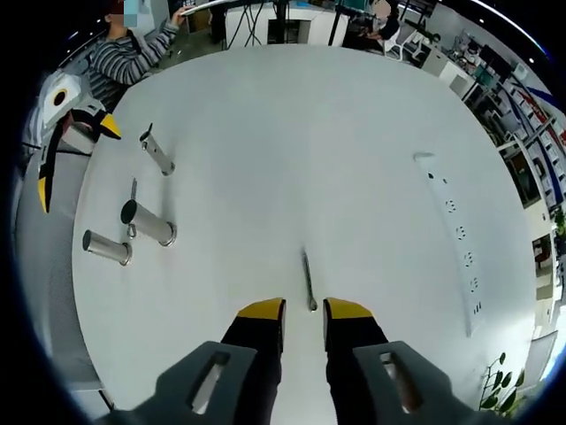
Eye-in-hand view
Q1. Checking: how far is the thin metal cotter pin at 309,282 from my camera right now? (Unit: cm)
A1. I'd estimate 15.5 cm.

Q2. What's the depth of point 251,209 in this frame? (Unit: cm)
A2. 17.5 cm.

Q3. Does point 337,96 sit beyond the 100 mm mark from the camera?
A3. yes

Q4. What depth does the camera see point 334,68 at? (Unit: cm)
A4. Maybe 30.3 cm.

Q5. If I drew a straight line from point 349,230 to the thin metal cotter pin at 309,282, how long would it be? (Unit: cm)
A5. Close to 6.3 cm.

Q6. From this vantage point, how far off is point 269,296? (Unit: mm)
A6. It's about 149 mm away.

